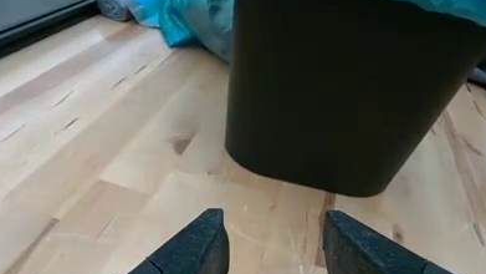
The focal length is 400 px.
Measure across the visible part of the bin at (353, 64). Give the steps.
Real size ≈ 15.2 cm
Edge pixels: (233, 56), (440, 112)
Size in the image = √((440 - 233)² + (112 - 56)²) = 214 px
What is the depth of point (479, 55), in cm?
25.1
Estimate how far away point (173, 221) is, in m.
0.265
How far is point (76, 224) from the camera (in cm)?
24.9
